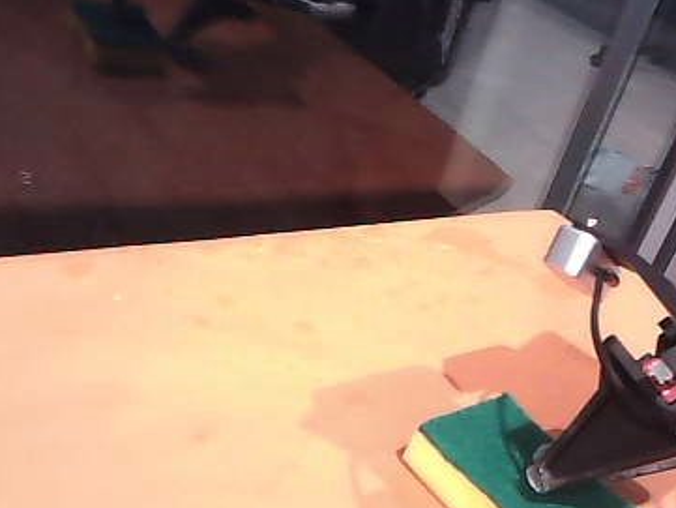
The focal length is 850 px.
Query: camera to the spot at pixel <160, 355> distance pls
Use cm.
Result: approx. 47.7 cm
Query: Tell me the distance from the viewpoint to the spot at pixel <236, 379>. Use cm.
Result: approx. 47.5 cm
Query: Give me the range from the camera to the spot at pixel <527, 222>. Use cm.
Result: approx. 74.7 cm
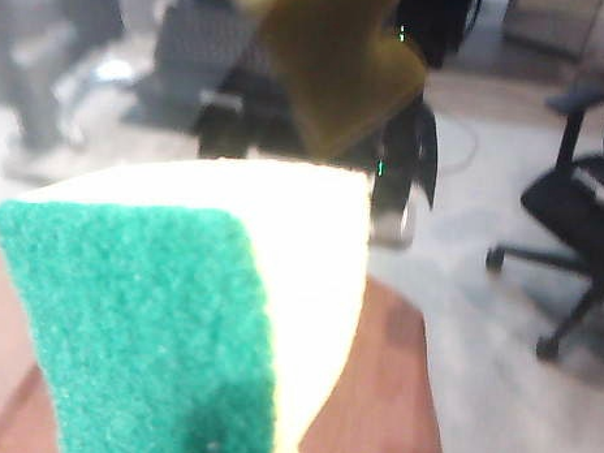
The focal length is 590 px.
Query: camera to the spot at pixel <523, 180> distance pls
Use cm.
Result: approx. 254.7 cm
Query: Tell me the distance from the viewpoint to the spot at pixel <542, 250>. Use cm.
Result: approx. 196.8 cm
Query: Give me the range from the camera to the spot at pixel <331, 452>. Use cm.
Result: approx. 68.9 cm
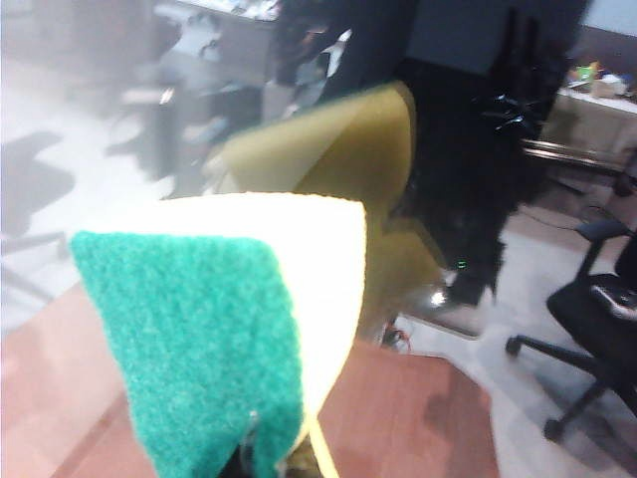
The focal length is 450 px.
Query: camera to the spot at pixel <607, 404> distance pls
Use cm.
Result: approx. 177.8 cm
Query: Tell me the distance from the viewpoint to the spot at pixel <589, 254>. Use cm.
Result: approx. 166.6 cm
Query: Give me the range from the camera to the spot at pixel <515, 269>. Use cm.
Result: approx. 251.4 cm
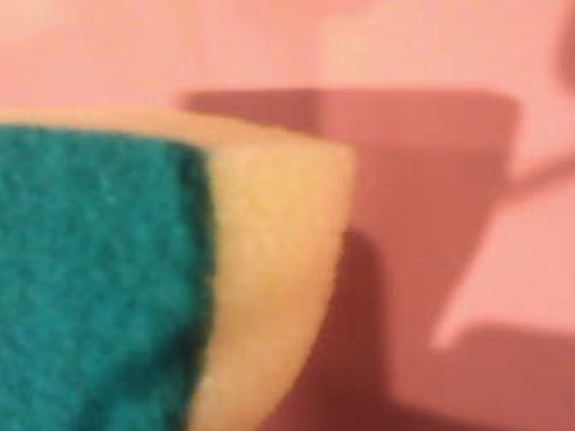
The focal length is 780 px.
Query: camera to the spot at pixel <421, 306> distance pls
Use cm.
Result: approx. 15.6 cm
Query: Tell me the distance from the viewpoint to the spot at pixel <416, 292>. Use cm.
Result: approx. 15.6 cm
Query: Give me the range from the camera to the spot at pixel <208, 98>. Use cm.
Result: approx. 17.9 cm
